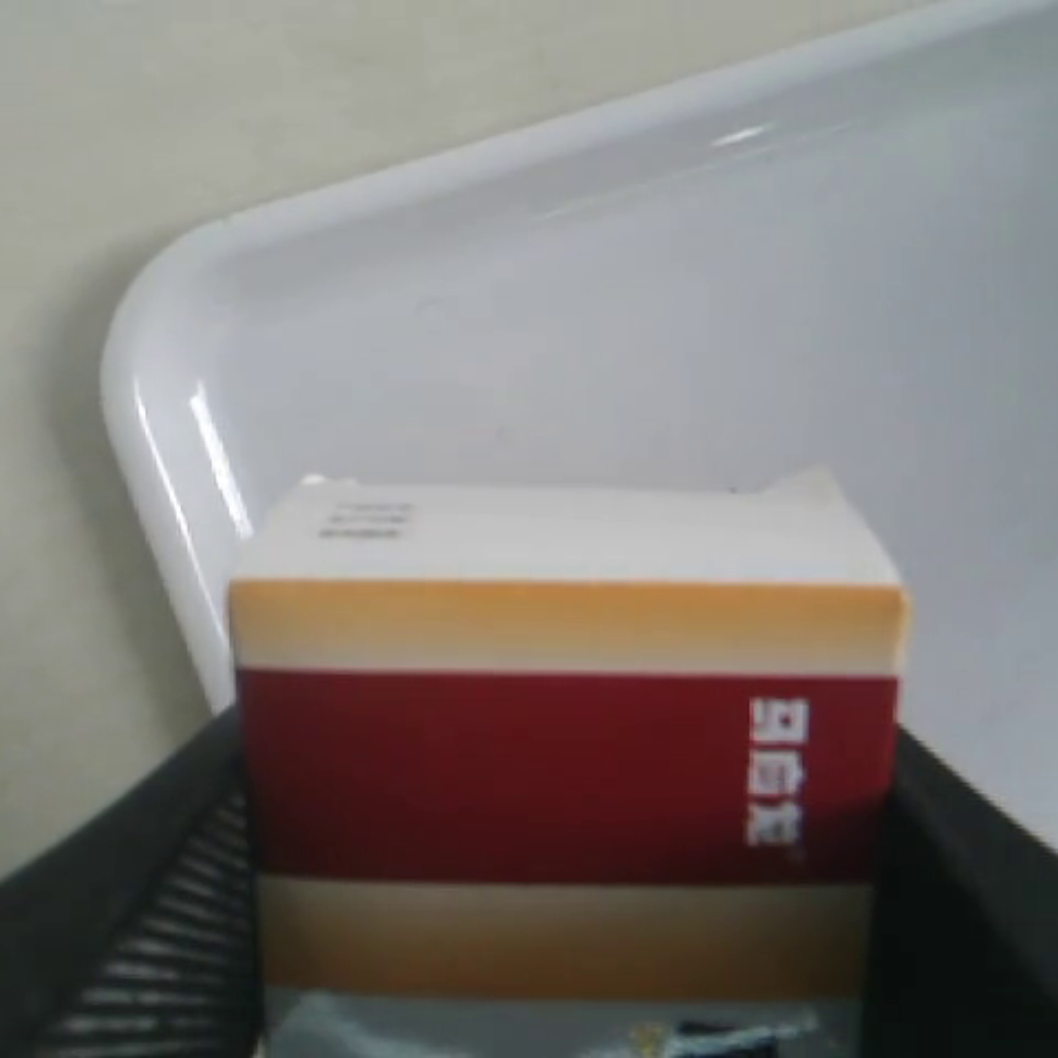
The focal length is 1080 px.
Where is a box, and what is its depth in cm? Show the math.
Pixel: (571, 732)
Edges: (250, 771), (891, 762)
Size in pixels = sqrt((891 - 250)**2 + (771 - 762)**2) = 641 px
True size ~ 5.6 cm
Distance = focal length * true size / size in pixels = 1080 * 5.6 / 641 = 9.4 cm
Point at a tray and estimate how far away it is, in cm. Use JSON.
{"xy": [940, 252], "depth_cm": 22.5}
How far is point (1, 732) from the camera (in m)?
0.20
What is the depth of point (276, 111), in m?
0.20
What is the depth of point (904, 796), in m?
0.09
